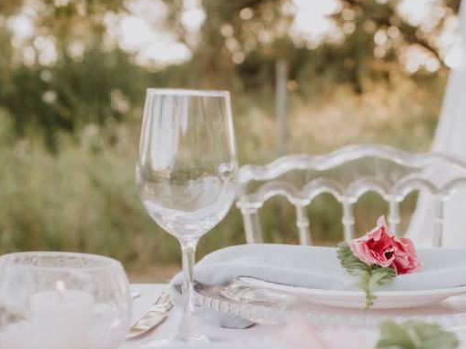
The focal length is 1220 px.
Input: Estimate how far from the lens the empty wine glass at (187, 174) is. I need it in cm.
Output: 95.9
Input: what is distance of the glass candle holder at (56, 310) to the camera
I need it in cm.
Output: 88.9
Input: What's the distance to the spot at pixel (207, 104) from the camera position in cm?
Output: 96.0
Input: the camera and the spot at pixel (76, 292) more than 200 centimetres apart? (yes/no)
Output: no
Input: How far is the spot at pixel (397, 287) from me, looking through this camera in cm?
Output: 107.1
